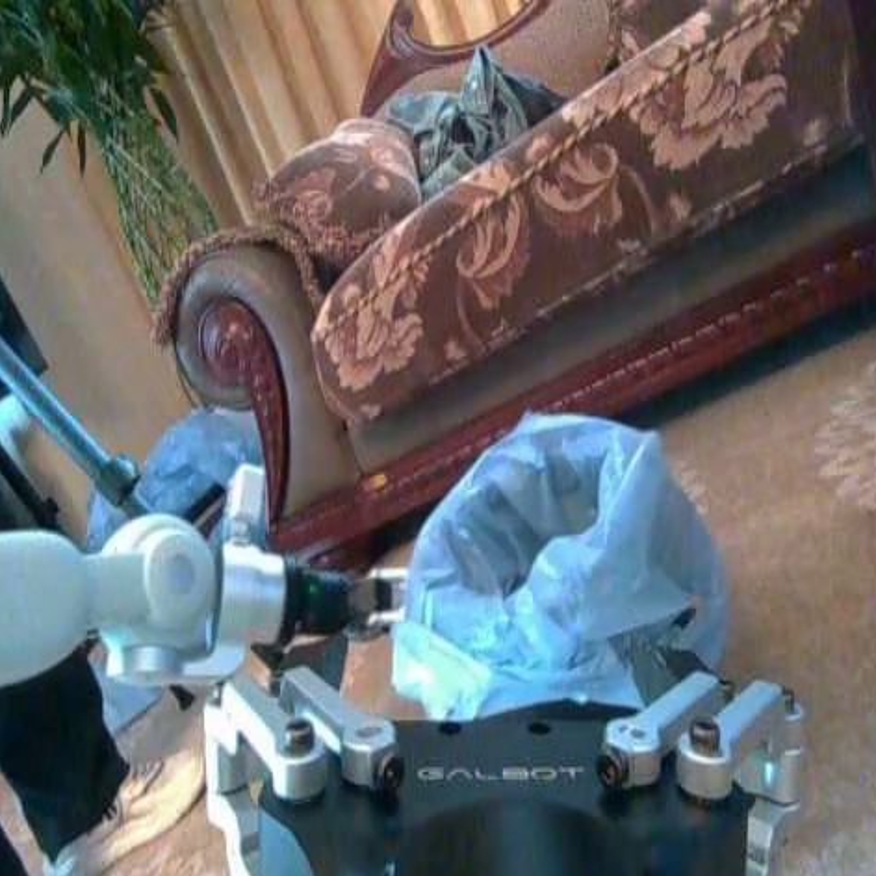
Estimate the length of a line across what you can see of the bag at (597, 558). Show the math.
True size ≈ 25.8 cm
Edges: (406, 576), (715, 547)
Size in pixels = √((715 − 406)² + (576 − 547)²) = 310 px
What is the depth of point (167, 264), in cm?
215.4
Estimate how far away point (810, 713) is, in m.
0.583
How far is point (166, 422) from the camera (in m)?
2.712
